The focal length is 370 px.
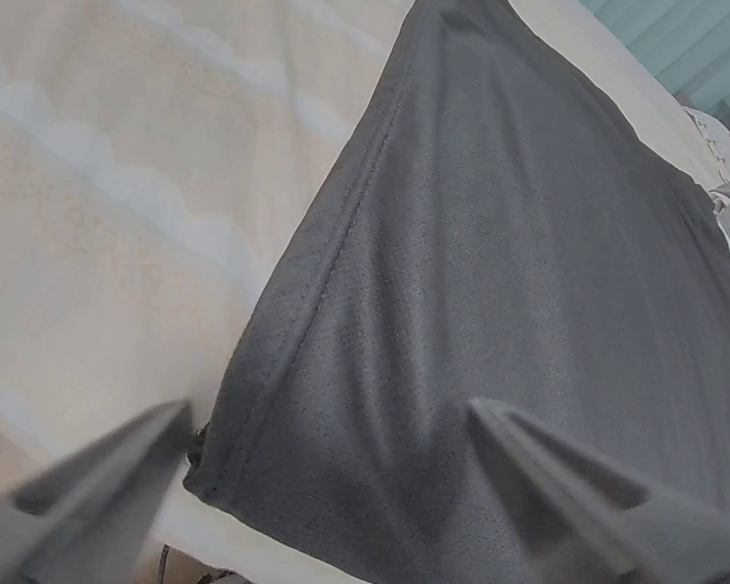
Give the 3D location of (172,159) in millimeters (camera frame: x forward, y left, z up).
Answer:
(104, 62, 41)

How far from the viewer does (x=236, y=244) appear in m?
0.107

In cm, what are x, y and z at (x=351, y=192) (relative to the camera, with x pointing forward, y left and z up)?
(14.1, 0.5, 3.9)

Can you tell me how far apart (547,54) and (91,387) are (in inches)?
17.16

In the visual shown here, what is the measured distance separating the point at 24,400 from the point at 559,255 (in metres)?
0.239

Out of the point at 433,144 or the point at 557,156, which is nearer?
the point at 433,144

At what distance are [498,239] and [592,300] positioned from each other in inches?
3.08

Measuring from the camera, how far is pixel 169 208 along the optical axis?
0.099 m

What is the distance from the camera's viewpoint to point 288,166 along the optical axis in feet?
0.413

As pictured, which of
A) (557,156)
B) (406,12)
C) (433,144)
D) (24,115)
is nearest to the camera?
(24,115)

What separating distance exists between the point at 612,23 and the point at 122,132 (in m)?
1.856

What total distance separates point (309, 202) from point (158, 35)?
98 mm

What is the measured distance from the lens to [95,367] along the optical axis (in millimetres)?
82

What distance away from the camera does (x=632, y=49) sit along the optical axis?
119.5 centimetres

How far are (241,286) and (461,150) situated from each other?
0.140m

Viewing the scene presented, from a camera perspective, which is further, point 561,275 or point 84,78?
point 561,275

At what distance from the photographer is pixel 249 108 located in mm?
125

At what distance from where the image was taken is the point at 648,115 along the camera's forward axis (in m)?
0.524

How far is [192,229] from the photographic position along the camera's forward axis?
10.1 centimetres

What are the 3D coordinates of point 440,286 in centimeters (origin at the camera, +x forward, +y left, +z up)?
(14.9, -3.0, 0.2)

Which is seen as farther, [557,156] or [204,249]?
[557,156]

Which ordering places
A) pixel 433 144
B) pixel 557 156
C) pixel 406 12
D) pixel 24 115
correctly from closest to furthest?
pixel 24 115
pixel 433 144
pixel 406 12
pixel 557 156

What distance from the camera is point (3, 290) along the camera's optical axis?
0.234 ft
